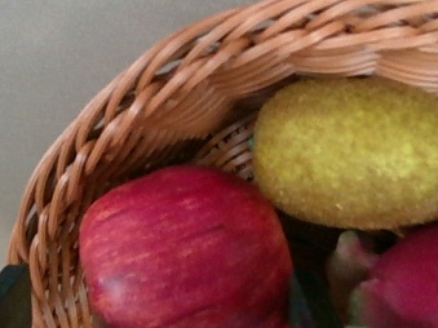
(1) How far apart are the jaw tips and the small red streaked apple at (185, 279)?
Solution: About 0.034 meters from the small red streaked apple at (185, 279).
